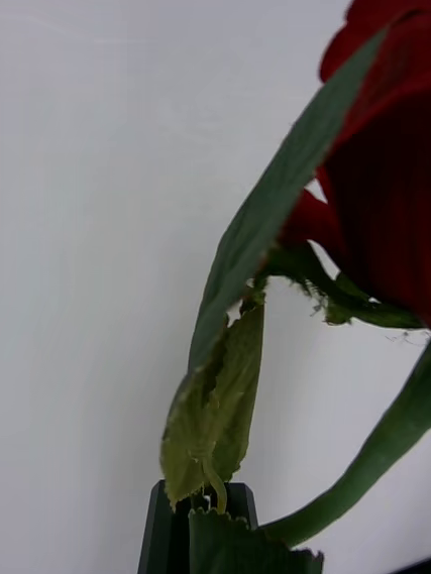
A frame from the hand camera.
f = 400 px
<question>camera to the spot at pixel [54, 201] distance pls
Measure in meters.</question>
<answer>0.212 meters.</answer>
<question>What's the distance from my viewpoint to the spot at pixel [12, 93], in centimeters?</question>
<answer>19.6 centimeters.</answer>
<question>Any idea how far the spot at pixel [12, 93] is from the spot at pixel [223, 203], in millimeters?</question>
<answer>130 millimeters.</answer>
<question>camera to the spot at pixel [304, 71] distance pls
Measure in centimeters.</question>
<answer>26.4 centimeters.</answer>
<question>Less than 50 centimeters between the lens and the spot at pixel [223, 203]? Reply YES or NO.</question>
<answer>YES.</answer>
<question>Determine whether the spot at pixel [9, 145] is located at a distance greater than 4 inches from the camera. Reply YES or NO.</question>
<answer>YES.</answer>
